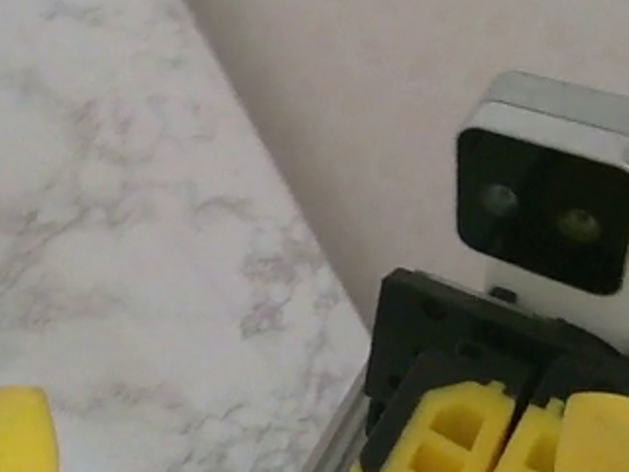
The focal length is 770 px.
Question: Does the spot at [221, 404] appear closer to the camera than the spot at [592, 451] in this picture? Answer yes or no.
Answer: No

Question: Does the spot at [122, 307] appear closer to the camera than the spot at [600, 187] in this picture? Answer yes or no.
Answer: No

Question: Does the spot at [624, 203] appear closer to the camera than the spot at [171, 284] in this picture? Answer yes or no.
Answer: Yes

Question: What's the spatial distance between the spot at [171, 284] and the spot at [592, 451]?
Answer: Approx. 443mm

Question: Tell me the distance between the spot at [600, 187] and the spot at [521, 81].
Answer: Approx. 31mm

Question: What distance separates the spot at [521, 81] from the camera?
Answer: Approx. 173mm

